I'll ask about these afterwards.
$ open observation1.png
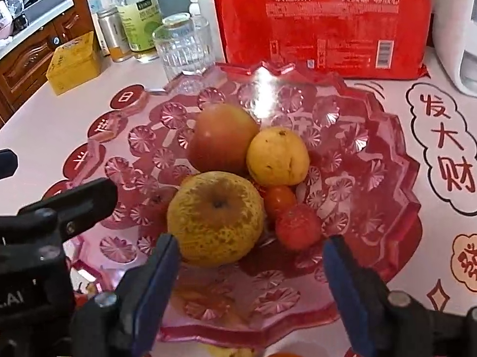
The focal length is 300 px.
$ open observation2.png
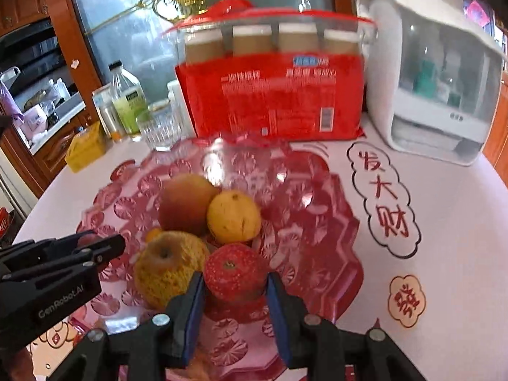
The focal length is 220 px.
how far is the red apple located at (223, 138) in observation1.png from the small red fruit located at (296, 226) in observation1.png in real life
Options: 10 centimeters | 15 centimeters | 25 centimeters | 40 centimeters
10 centimeters
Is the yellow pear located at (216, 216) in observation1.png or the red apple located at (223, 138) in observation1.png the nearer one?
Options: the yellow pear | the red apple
the yellow pear
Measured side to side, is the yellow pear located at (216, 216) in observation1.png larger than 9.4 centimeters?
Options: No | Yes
No
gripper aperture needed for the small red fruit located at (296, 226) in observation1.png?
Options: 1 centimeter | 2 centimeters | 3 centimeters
3 centimeters
